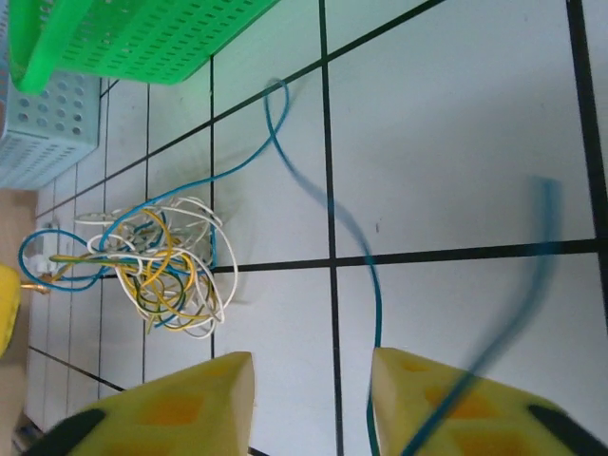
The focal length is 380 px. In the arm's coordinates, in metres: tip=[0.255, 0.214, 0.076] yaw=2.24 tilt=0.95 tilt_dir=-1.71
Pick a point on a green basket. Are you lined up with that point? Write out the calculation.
Green basket: at (140, 40)
Where the gripper would land if lowered straight down: (432, 342)
Gap right in the picture ≈ -0.129 m
Gap up in the picture ≈ 0.162 m
Picture right, in the arm's axes = (cos(yaw), sin(yaw)) = (cos(2.24), sin(2.24)) = (-0.620, 0.784)
Picture up, in the arm's axes = (-sin(yaw), cos(yaw)) = (-0.784, -0.620)
Move = gap right × picture right + gap up × picture up = -0.129 × (-0.620, 0.784) + 0.162 × (-0.784, -0.620) = (-0.047, -0.202) m
Target = tip + move = (0.255, 0.214) + (-0.047, -0.202) = (0.208, 0.012) m
Length of the move = √((-0.047)² + (-0.202)²) = 0.207 m
Lined up (within 0.02 m)? 0.207 ≥ 0.02, so no
